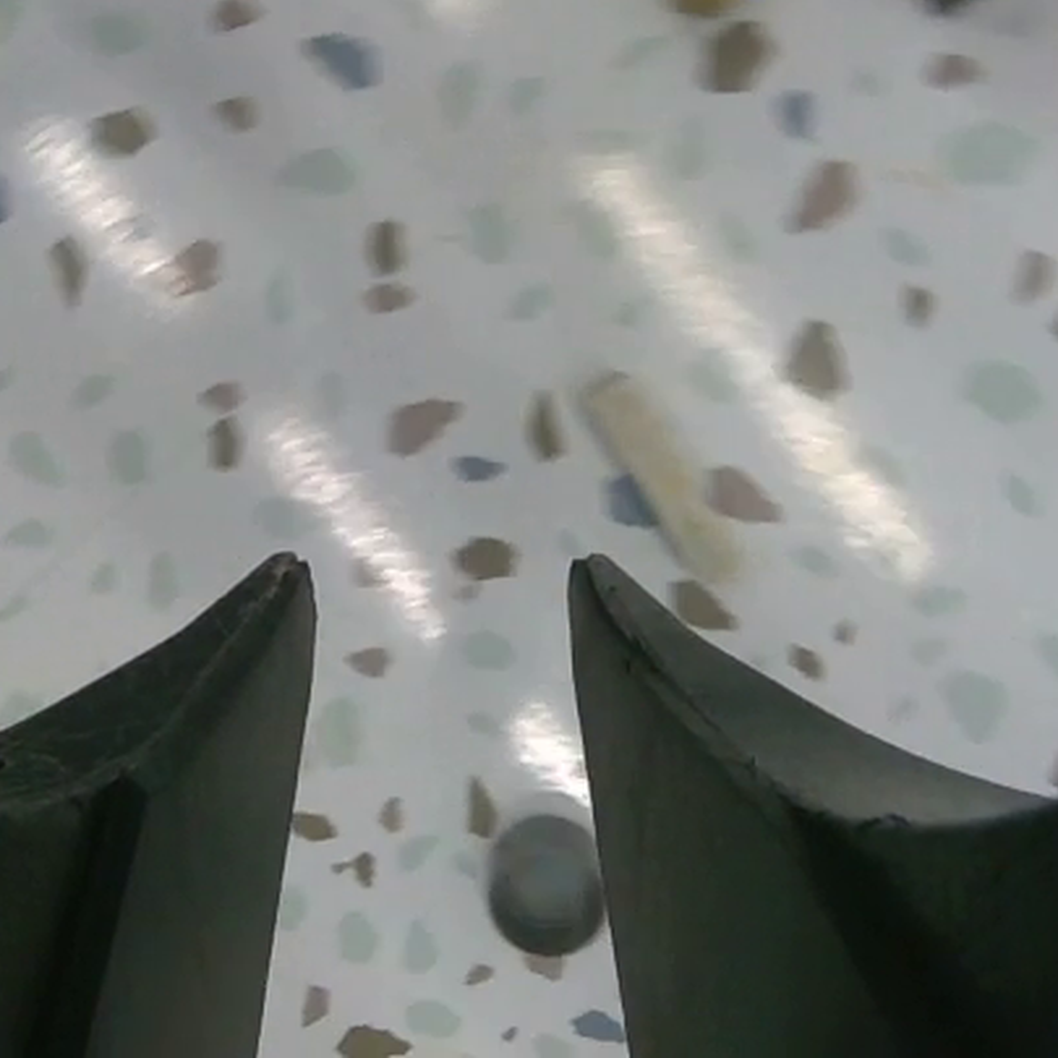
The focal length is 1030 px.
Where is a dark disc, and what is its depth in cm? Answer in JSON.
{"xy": [547, 881], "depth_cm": 27.8}
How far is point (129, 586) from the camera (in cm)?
28.2
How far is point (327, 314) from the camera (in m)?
0.268
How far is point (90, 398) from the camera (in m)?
0.276
